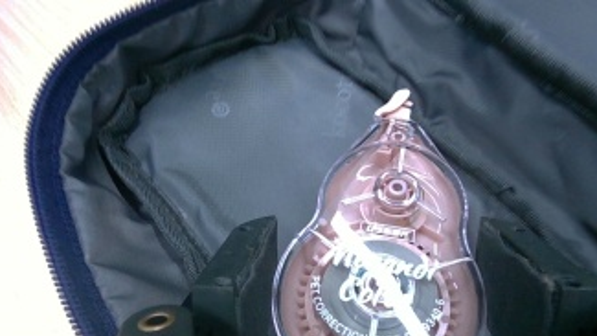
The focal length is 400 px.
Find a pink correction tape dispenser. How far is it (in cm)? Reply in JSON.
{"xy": [379, 300], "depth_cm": 8.0}
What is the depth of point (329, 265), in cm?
8.5
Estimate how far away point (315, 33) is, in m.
0.165
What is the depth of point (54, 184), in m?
0.109
